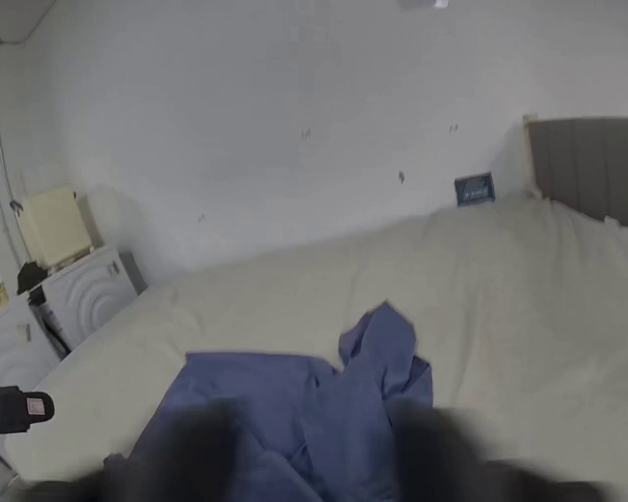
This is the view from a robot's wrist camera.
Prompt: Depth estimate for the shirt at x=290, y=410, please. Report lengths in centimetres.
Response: 35.1 cm

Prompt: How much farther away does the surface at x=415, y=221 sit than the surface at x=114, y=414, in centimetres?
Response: 62.7 cm

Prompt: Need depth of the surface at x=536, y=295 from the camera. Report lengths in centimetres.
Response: 39.8 cm

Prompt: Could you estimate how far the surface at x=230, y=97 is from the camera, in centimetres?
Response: 113.8 cm

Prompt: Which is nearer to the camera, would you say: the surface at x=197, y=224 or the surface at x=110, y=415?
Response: the surface at x=110, y=415

